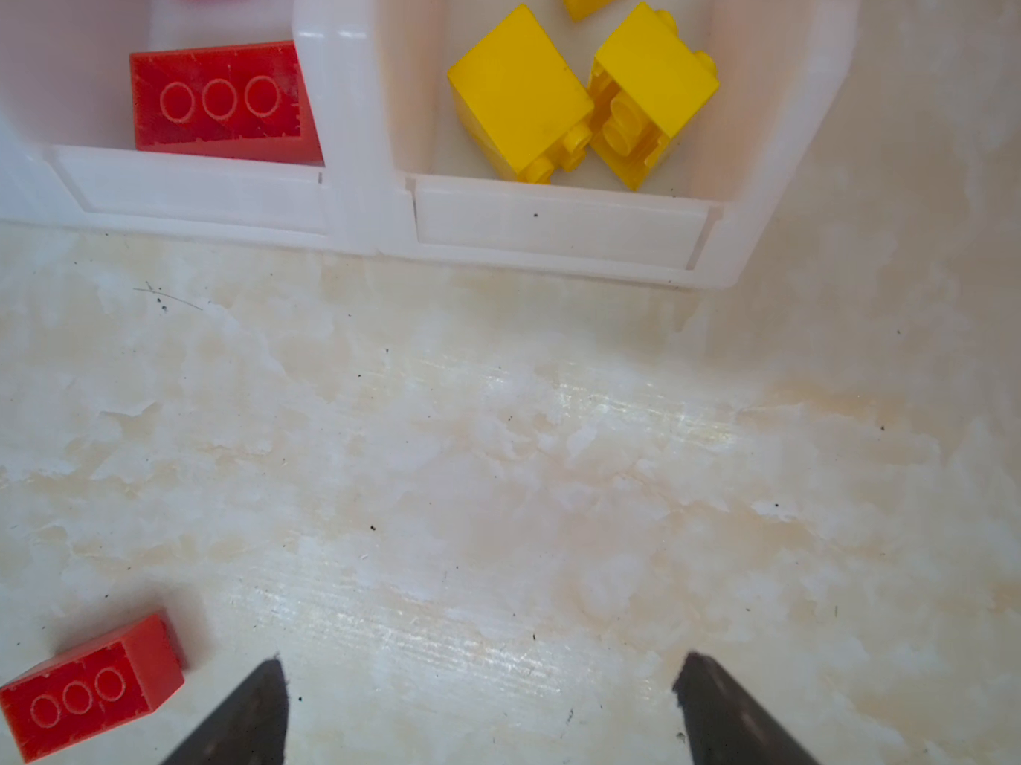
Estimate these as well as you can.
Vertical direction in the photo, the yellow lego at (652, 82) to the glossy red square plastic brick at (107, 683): down.
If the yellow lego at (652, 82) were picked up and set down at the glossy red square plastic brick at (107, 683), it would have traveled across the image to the left.
